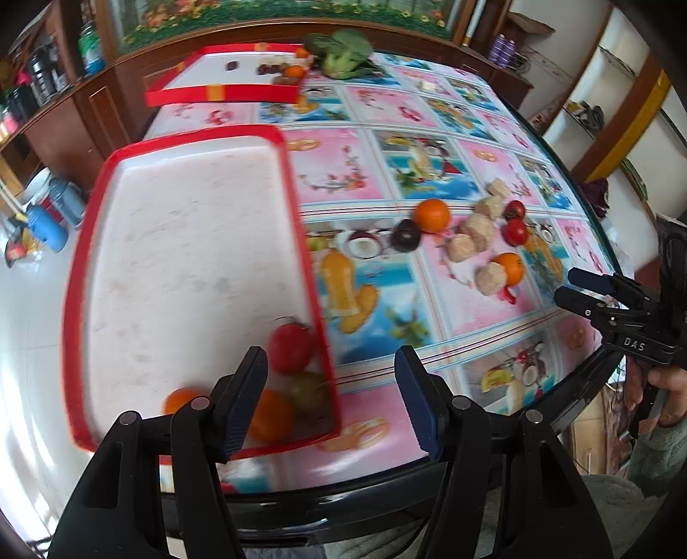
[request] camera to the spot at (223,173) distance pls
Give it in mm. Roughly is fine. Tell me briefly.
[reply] 240 millimetres or so.
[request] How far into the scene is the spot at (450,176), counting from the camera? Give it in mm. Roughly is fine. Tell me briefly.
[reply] Approximately 291 millimetres.
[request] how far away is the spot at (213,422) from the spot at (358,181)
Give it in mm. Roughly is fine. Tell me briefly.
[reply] 256 millimetres or so.
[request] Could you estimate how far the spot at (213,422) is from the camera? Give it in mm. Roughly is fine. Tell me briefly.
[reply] Depth: 67 millimetres.
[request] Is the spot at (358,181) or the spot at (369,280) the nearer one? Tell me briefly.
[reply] Going with the spot at (369,280).
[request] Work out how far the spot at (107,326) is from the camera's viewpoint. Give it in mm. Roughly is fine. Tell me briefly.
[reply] Maybe 157 millimetres.
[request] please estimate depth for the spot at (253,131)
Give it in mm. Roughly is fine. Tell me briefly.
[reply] 248 millimetres from the camera.
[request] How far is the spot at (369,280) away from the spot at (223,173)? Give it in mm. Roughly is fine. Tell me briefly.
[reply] Around 181 millimetres.
